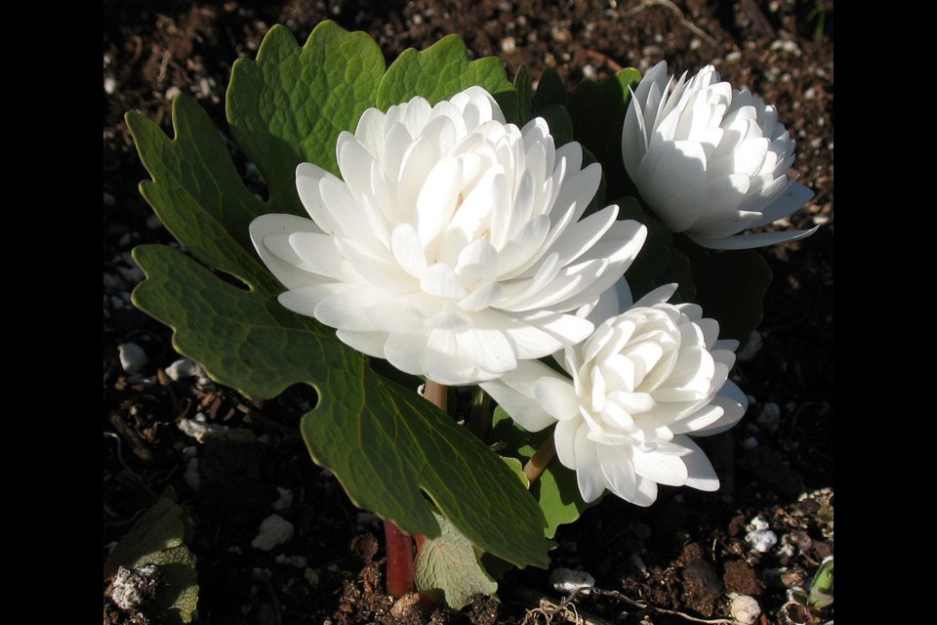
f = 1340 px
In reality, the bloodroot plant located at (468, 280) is 8.6 cm wide.
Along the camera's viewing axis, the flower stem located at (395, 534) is 22.2 cm out.
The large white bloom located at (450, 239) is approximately 5.2 cm in width.
